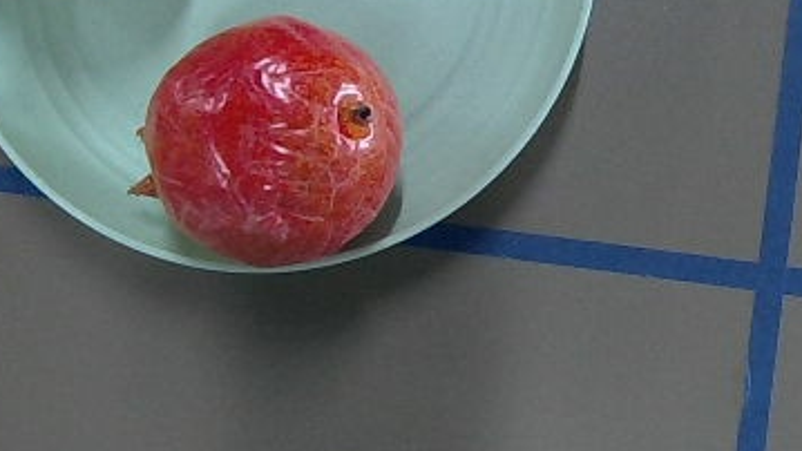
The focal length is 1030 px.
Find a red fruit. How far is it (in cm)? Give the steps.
Position in the image: (271, 135)
Endpoints: (159, 83), (387, 197)
Size in pixels = sqrt((387 - 159)^2 + (197 - 83)^2) = 255 px
Real size: about 7.8 cm
Depth = focal length * real size / size in pixels = 1030 * 7.8 / 255 = 31.5 cm
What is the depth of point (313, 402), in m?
0.376
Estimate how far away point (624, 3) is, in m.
0.383
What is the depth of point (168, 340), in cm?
37.9
